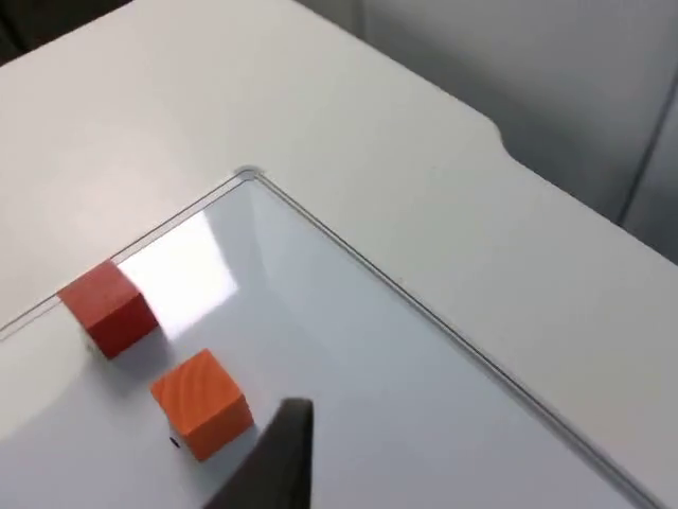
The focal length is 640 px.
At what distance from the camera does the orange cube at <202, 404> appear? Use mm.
444 mm or so.
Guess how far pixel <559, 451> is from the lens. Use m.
Around 0.474 m.
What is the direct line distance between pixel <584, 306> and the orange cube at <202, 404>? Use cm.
My estimate is 32.5 cm.
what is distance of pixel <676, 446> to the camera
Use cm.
Roughly 47.7 cm.
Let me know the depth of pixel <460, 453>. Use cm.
47.5 cm or so.
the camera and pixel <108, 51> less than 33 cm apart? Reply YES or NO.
NO
